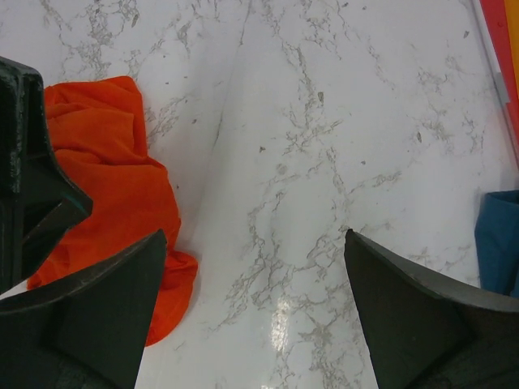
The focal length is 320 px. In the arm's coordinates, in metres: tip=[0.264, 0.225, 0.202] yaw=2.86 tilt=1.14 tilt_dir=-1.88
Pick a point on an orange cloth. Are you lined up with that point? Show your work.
Orange cloth: pixel (94, 117)
Going straight down, the gripper lands at: (247, 263)
Gap right in the picture: about -0.132 m
Gap up in the picture: about 0.118 m
Picture right, in the arm's axes = (cos(yaw), sin(yaw)) = (cos(2.86), sin(2.86)) = (-0.961, 0.278)
Picture up, in the arm's axes = (-sin(yaw), cos(yaw)) = (-0.278, -0.961)
Move = gap right * picture right + gap up * picture up = -0.132 * (-0.961, 0.278) + 0.118 * (-0.278, -0.961) = (0.094, -0.150) m
Goal = tip + move = (0.264, 0.225) + (0.094, -0.150) = (0.358, 0.075) m
Distance to move = sqrt(0.094^2 + (-0.150)^2) = 0.177 m
Lined up (within 0.02 m)? 0.177 >= 0.02, so no
